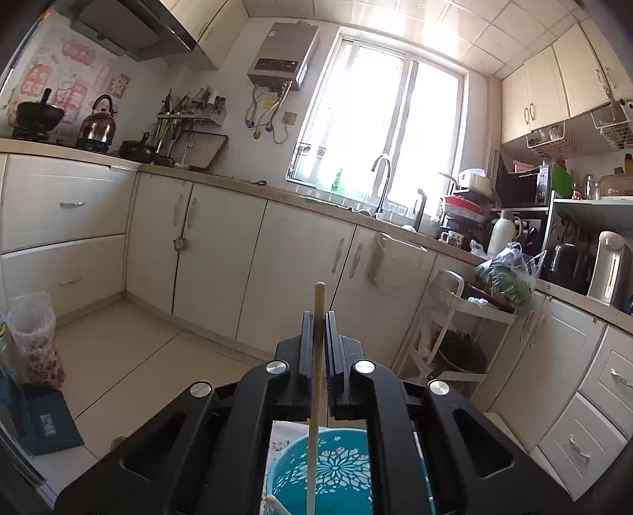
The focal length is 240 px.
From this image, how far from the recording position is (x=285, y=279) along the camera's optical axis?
3.289 feet

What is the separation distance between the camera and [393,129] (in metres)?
1.45

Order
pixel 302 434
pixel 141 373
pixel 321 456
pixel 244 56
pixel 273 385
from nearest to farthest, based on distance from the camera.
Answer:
pixel 273 385 → pixel 321 456 → pixel 302 434 → pixel 141 373 → pixel 244 56

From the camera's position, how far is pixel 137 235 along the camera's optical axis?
40.02 inches

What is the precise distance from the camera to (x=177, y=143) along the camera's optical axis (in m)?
1.34

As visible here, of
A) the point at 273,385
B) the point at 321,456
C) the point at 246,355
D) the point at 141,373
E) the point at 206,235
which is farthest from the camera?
the point at 246,355

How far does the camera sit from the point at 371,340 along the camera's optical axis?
1016 millimetres

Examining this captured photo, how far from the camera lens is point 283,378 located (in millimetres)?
75

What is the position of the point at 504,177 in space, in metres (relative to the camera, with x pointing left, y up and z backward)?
(-1.167, 0.488, -1.097)

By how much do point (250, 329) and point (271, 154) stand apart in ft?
3.49

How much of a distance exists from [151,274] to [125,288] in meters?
0.26

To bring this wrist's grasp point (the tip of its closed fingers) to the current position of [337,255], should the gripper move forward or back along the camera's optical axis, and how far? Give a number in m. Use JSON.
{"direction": "forward", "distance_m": 0.842}

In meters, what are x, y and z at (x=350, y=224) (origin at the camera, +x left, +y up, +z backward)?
(-0.142, 0.130, -0.952)

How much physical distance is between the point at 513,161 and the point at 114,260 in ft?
8.35

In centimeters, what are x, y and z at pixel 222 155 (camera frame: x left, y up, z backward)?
(61.3, 67.8, -144.5)

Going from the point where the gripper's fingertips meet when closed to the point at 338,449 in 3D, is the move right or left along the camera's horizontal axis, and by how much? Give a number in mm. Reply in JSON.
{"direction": "right", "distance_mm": 20}

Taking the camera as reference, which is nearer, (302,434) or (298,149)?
(302,434)

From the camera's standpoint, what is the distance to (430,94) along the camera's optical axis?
1.40 m

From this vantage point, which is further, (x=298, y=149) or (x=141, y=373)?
(x=298, y=149)

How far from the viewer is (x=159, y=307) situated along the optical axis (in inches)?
42.46

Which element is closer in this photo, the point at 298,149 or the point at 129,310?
the point at 129,310

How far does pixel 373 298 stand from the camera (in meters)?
0.99

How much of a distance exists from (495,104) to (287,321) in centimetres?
214.5

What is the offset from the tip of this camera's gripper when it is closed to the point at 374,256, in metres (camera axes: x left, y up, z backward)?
(-0.230, 0.036, -0.783)

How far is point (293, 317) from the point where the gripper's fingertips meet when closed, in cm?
92.8

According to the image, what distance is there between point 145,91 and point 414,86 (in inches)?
78.01

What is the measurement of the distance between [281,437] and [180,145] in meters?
1.69
